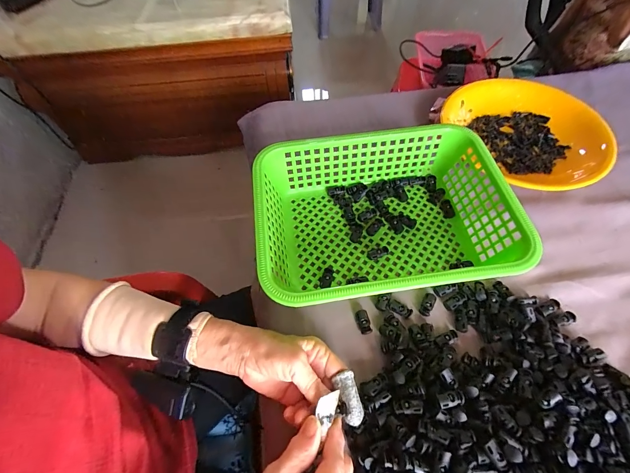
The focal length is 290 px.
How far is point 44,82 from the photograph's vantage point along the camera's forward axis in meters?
0.830

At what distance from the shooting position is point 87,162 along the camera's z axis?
1.084m

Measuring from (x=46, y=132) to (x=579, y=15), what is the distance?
151.9 centimetres

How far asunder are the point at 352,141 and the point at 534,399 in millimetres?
342

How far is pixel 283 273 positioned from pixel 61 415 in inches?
8.72

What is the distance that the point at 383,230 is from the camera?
40.4 centimetres

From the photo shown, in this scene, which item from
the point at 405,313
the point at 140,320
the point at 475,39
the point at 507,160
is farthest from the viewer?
the point at 475,39

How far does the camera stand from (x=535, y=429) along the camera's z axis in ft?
0.863

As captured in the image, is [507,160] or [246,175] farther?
[246,175]

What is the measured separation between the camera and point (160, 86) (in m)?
0.861

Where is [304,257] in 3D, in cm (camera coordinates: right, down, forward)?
(-1.4, 2.8, 38.7)

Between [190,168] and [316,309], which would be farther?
[190,168]

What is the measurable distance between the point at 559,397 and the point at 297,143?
38.2 cm

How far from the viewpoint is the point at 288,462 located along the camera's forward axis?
9.31 inches

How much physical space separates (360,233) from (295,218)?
0.312 ft

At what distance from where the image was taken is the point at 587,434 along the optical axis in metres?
0.257

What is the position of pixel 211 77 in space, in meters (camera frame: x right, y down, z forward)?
(-0.308, -0.470, 0.865)

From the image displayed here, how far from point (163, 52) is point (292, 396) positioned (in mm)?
895

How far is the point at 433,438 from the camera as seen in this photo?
0.263m

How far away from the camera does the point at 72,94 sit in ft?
2.843

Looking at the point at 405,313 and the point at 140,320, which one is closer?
the point at 140,320

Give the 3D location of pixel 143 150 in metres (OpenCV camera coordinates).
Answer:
(-0.644, -0.323, 1.093)

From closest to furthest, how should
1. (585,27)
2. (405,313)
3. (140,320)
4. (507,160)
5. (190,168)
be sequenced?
(140,320), (405,313), (507,160), (585,27), (190,168)
